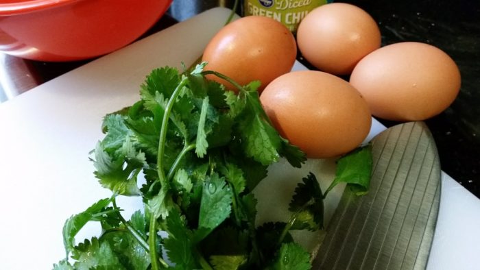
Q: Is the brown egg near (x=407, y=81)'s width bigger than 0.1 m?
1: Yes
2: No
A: 2
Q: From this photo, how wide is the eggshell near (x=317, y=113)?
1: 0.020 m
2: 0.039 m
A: 2
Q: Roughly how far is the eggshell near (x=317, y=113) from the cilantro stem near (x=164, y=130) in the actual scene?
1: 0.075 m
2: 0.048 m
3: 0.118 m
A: 1
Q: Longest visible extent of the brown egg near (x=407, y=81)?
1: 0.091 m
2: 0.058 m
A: 2
